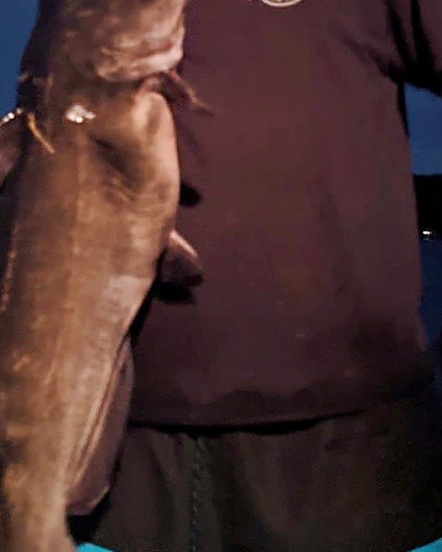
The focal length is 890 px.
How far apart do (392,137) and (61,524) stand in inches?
47.4

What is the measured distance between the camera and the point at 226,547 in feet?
7.18

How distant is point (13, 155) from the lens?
215cm

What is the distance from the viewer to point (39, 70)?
85.5 inches

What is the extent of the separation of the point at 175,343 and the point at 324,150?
0.58m

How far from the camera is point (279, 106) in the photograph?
2.07 metres

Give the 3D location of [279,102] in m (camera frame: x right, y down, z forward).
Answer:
(0.14, -0.41, 2.07)

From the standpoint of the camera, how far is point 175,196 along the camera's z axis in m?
2.00

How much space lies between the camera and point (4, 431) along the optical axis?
208 cm

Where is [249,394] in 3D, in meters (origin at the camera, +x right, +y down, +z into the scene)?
(0.07, 0.27, 2.07)

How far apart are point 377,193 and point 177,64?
1.86ft

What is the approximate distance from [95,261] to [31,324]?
0.21 m

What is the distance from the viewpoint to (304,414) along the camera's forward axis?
208 centimetres

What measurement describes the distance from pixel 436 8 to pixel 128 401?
118cm

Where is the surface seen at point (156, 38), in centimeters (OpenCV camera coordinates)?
(-15, -56, 206)

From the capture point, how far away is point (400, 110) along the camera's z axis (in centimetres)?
226

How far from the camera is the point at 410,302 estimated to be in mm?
2141

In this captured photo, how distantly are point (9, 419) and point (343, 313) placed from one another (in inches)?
31.8
